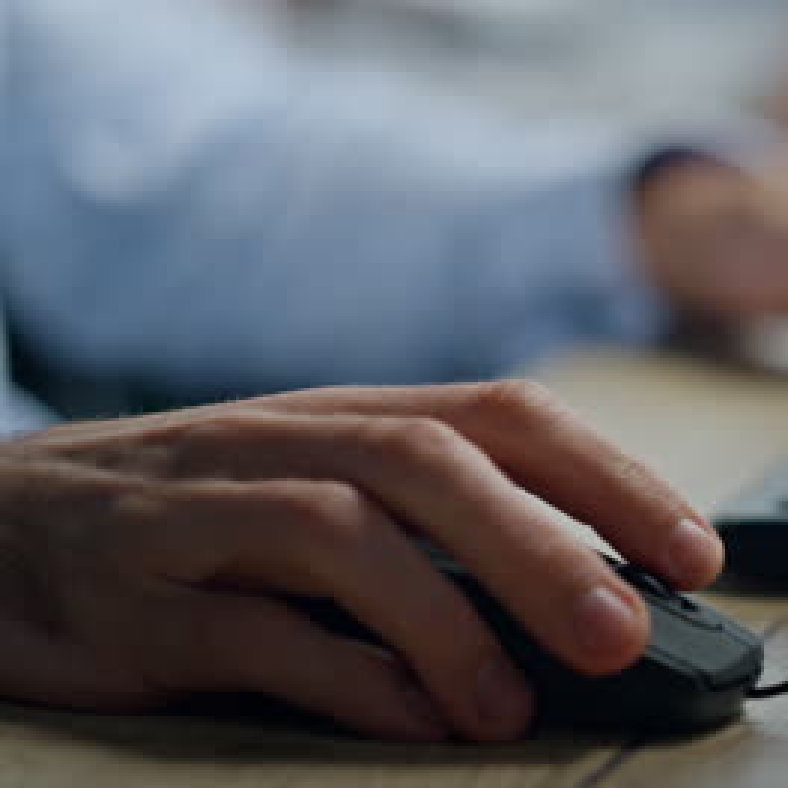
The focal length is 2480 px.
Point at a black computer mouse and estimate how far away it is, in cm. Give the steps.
Pixel: (640, 693)
Opposite edges: (299, 604), (753, 682)
Size in pixels = √((753 − 299)² + (682 − 604)²) = 461 px
Actual size ≈ 9.5 cm
Depth = focal length × actual size / size in pixels = 2480 × 9.5 / 461 = 51.1 cm
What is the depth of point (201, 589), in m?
0.52
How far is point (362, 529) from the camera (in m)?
0.50
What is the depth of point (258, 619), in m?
0.51
